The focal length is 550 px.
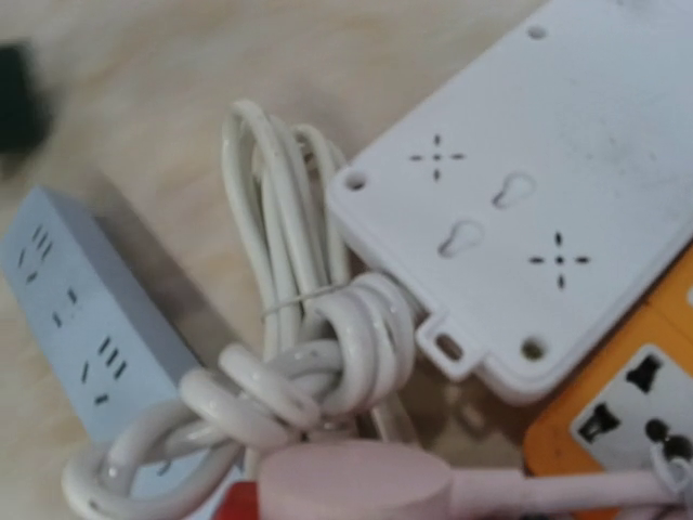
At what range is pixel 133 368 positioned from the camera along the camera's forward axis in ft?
0.600

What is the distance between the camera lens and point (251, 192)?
19.9 centimetres

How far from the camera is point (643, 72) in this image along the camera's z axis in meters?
0.141

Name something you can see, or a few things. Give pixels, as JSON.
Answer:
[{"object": "knotted white cable", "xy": [325, 358]}, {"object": "plug", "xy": [368, 481]}]

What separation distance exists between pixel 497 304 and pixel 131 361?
0.126 m

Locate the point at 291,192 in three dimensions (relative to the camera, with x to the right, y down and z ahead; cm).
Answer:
(-1.6, -2.2, 17.8)

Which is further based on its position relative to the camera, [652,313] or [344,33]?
[344,33]

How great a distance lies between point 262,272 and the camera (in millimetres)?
186

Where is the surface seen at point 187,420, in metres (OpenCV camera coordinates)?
(-0.032, 0.033, 0.110)

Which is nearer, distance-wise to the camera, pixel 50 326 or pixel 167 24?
pixel 50 326

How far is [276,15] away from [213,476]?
0.228 metres

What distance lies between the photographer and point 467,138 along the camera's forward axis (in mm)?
145

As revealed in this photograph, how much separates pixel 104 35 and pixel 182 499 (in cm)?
29.6

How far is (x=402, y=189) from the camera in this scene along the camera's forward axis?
14.5 cm

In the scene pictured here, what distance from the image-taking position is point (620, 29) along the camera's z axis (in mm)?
147

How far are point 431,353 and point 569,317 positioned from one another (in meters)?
0.033

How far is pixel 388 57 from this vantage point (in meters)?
0.232

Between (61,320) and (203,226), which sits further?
(203,226)
